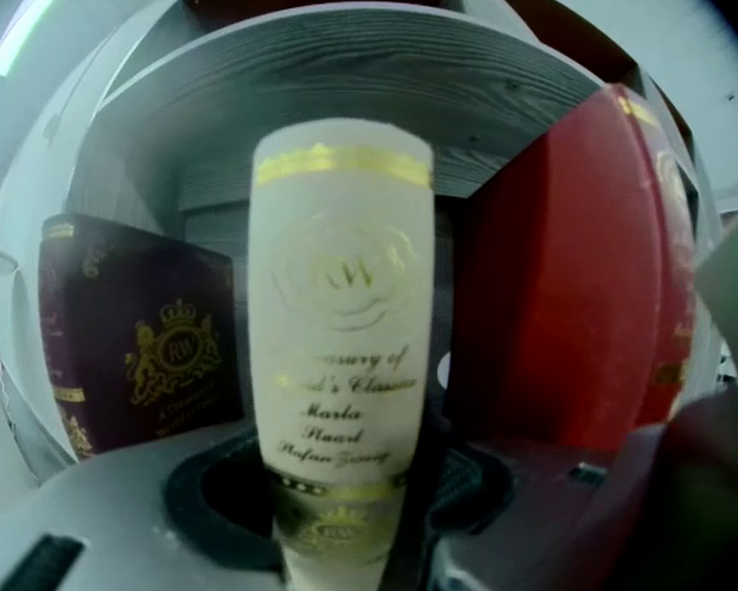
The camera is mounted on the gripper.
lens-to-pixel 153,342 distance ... 9.1 centimetres
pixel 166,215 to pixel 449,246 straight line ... 28.5 centimetres
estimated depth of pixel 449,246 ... 20.1 centimetres
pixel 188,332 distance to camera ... 12.4 centimetres
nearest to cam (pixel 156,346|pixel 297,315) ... Pixel 297,315
